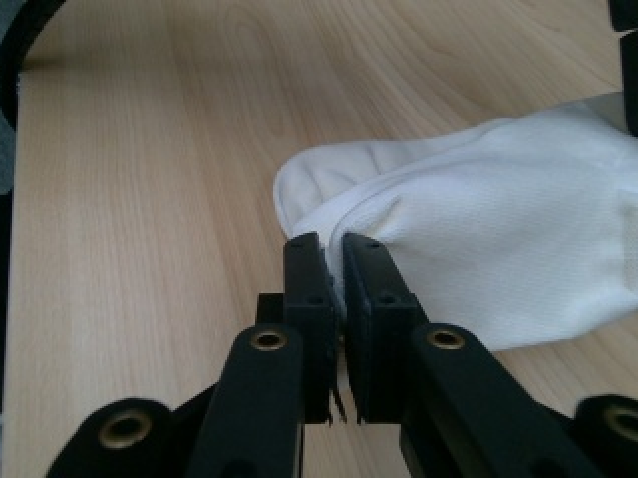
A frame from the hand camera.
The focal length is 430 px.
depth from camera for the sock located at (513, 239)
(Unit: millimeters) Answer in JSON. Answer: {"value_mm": 114}
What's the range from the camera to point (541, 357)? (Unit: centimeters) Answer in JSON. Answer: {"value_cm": 17.7}
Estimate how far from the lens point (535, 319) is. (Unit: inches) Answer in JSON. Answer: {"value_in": 4.9}
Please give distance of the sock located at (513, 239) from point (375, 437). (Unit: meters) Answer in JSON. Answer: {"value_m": 0.084}
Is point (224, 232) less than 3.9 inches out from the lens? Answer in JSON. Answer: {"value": false}
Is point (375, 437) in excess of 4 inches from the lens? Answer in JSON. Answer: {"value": true}
